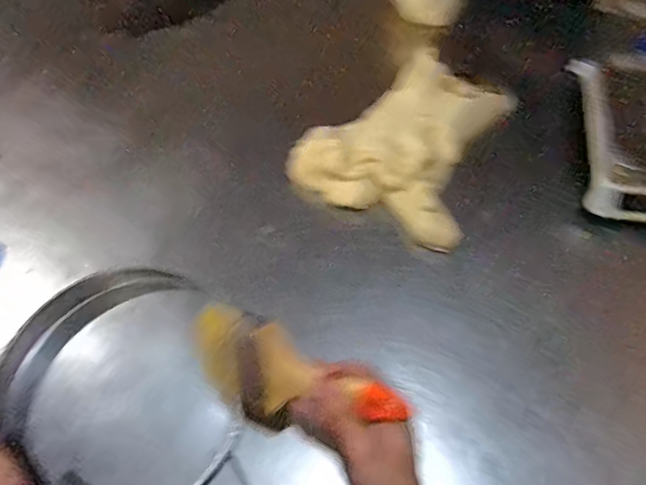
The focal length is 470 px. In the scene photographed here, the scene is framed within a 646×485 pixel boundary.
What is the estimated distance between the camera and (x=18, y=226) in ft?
2.440

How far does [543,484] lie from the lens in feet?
1.768

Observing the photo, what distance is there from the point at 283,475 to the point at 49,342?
35.6 centimetres

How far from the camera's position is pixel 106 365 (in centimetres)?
63.4

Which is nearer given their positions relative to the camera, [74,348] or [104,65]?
[74,348]

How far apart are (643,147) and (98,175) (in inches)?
33.02

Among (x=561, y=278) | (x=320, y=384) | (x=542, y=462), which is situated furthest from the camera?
(x=561, y=278)

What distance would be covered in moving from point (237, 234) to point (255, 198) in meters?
0.067

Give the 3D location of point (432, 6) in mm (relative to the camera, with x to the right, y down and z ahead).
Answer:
(212, -456, 908)

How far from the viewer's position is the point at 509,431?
59.3cm

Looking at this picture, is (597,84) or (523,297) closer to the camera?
(523,297)

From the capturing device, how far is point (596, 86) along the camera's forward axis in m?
0.756

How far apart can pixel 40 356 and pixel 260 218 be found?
362 mm

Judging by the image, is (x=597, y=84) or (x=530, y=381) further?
(x=597, y=84)

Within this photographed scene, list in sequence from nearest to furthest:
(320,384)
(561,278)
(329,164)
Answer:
(320,384) < (561,278) < (329,164)

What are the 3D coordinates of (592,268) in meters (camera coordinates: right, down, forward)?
(0.355, 0.034, 0.614)

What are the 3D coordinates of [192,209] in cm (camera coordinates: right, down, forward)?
(-21.7, -5.4, 79.4)

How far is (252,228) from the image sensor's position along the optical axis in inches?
30.74

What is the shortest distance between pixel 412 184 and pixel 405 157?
0.041 meters

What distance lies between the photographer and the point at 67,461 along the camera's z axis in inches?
22.84

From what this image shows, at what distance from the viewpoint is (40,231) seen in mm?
752

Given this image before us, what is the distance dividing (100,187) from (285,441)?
1.659 feet

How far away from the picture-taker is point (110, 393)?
24.31 inches
